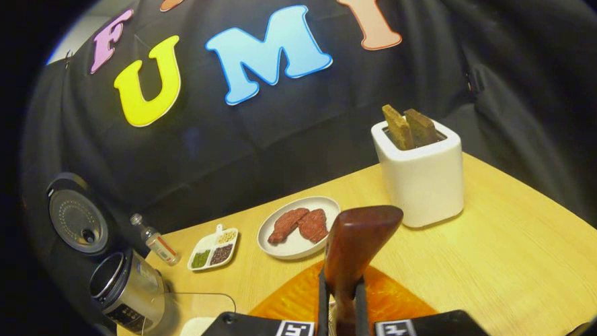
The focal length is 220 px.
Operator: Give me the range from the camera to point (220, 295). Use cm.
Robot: 34.8 cm
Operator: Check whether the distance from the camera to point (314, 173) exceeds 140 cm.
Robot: no
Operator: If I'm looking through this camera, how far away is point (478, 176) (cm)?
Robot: 34.3 cm
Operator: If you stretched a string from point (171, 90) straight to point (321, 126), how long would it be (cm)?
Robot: 53.3 cm
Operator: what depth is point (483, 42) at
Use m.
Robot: 0.410 m
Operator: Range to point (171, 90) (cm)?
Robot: 58.5 cm
